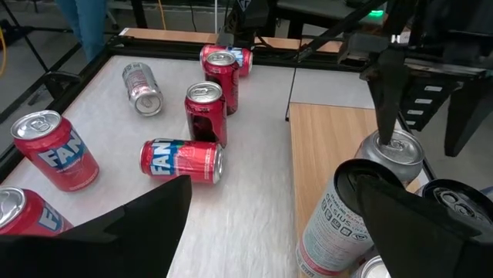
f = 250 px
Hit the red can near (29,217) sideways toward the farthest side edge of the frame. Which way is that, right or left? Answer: Right
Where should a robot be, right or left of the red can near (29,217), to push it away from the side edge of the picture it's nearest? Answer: Left
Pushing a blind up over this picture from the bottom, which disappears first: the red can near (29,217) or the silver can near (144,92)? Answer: The red can
